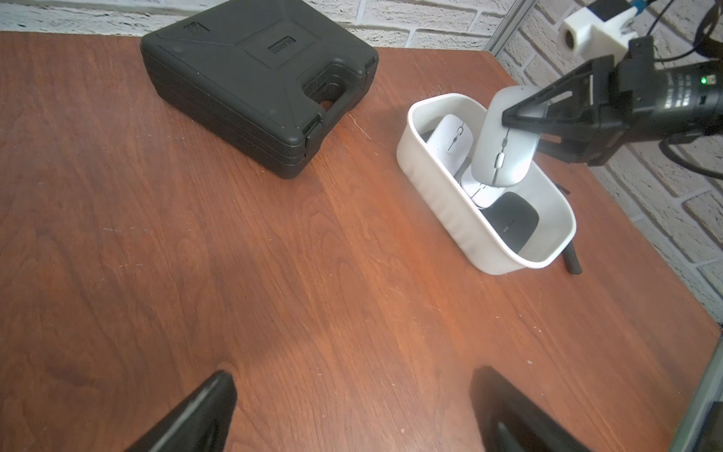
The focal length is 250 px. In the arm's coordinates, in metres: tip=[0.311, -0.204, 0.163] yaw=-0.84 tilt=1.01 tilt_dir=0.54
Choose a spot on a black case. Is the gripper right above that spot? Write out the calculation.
Black case: at (247, 64)
Going straight down, the gripper lands at: (306, 381)
Offset right in the image ≈ -0.099 m
Offset up in the image ≈ 0.281 m
Image right, in the arm's axes = (cos(yaw), sin(yaw)) = (cos(-0.84), sin(-0.84)) = (0.667, -0.745)
Image up, in the arm's axes = (-sin(yaw), cos(yaw)) = (0.745, 0.667)
Move = offset right * image right + offset up * image up = -0.099 * (0.667, -0.745) + 0.281 * (0.745, 0.667) = (0.143, 0.261) m
New position = tip + move = (0.311, -0.204) + (0.143, 0.261) = (0.454, 0.057) m
Length of the move = sqrt(0.143^2 + 0.261^2) = 0.298 m
Lined up (within 0.02 m)? 0.298 >= 0.02, so no
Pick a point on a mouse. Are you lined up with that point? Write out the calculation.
Mouse: at (505, 145)
Going straight down, the gripper lands at: (306, 381)
Offset right in the image ≈ 0.188 m
Offset up in the image ≈ 0.214 m
Image right, in the arm's axes = (cos(yaw), sin(yaw)) = (cos(-0.84), sin(-0.84)) = (0.667, -0.745)
Image up, in the arm's axes = (-sin(yaw), cos(yaw)) = (0.745, 0.667)
Move = offset right * image right + offset up * image up = 0.188 * (0.667, -0.745) + 0.214 * (0.745, 0.667) = (0.285, 0.003) m
New position = tip + move = (0.311, -0.204) + (0.285, 0.003) = (0.596, -0.201) m
Length of the move = sqrt(0.285^2 + 0.003^2) = 0.285 m
Lined up (within 0.02 m)? 0.285 >= 0.02, so no
